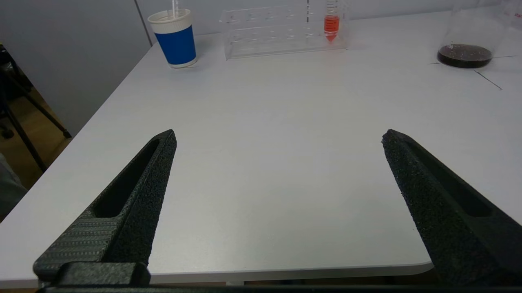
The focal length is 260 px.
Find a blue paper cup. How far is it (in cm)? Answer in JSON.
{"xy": [173, 29], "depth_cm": 47.6}
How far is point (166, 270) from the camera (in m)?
0.216
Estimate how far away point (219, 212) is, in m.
0.254
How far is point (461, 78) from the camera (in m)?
0.393
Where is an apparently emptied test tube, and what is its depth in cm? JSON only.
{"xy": [332, 17], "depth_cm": 48.8}
